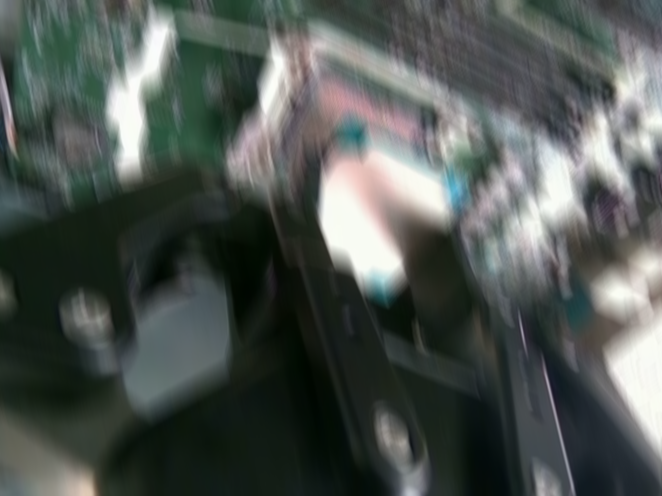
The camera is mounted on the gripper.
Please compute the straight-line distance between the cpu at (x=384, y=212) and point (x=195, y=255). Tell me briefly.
Just about 63 millimeters.

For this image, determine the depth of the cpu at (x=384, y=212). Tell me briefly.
Roughly 146 millimeters from the viewpoint.

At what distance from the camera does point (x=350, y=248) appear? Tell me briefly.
It's 152 millimeters away.

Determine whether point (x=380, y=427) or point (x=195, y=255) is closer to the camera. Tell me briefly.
point (x=380, y=427)

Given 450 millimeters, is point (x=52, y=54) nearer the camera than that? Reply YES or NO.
YES

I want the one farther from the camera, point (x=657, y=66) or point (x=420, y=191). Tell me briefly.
Point (x=657, y=66) is the farther one.

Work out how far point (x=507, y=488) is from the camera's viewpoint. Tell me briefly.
The depth is 69 millimeters.

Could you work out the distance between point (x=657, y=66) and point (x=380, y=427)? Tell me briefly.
About 206 millimeters.

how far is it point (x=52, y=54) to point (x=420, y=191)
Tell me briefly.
Somewhere around 165 millimeters.

